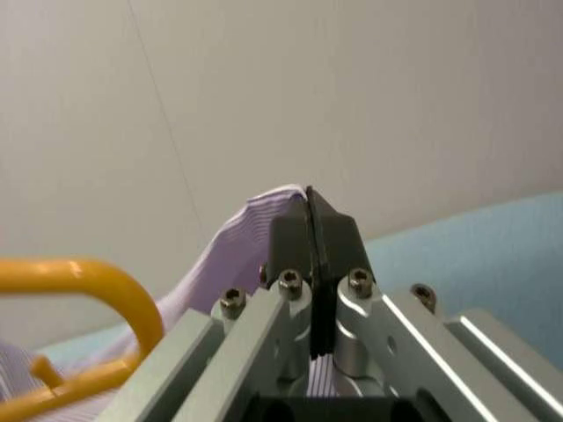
Question: For my depth test, please say which of the surface at (238, 173) and the surface at (307, 66) is the farther object.
Answer: surface at (238, 173)

Question: At what distance from the camera does the surface at (552, 170) appear, in centimeters? Number only.
Answer: 42.2

Question: What's the camera's distance to the surface at (57, 174), in centimeters? Number only.
Answer: 66.4

Question: I want to know how far the surface at (203, 18) is from the camera. I need it in centimeters. Number only.
Answer: 49.2

Question: distance camera the surface at (369, 127)
I need it in centimeters. Number only.
Answer: 44.6

